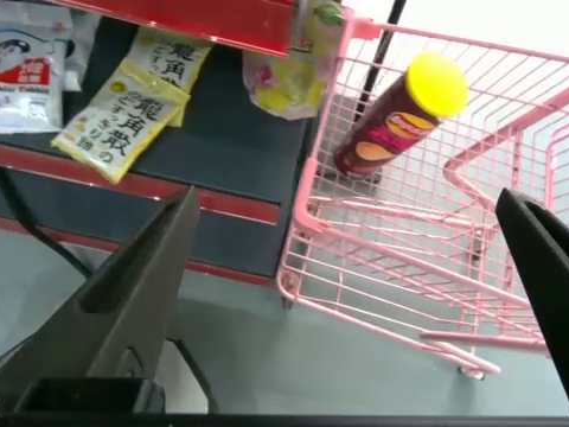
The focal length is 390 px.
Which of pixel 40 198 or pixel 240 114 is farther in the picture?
pixel 40 198

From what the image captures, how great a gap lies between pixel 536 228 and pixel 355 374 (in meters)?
1.074

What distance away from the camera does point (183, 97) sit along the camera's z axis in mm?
677

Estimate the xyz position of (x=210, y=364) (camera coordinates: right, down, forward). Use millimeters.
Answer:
(-196, 405, 1057)

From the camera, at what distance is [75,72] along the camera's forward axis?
670mm

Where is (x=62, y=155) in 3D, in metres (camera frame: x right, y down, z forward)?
(-0.356, -0.093, 0.656)

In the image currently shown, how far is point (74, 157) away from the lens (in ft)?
2.103

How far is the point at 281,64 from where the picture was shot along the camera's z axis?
0.614 m

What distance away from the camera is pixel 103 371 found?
0.069 m

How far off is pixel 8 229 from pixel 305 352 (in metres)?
0.850

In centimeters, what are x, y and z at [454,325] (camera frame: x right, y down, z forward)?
(49.1, 32.4, 108.6)

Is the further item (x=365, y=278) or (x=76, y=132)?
(x=365, y=278)

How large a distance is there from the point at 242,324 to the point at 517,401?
32.18 inches

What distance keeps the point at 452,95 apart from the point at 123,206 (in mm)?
894

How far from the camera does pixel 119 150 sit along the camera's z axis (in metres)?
0.639

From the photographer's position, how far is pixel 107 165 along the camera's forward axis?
63.2 centimetres

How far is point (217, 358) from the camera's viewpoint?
3.489ft

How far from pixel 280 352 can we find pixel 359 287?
285 millimetres

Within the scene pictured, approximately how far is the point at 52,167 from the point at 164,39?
0.291 metres

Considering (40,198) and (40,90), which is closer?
(40,90)

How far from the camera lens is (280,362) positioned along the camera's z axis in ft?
3.497
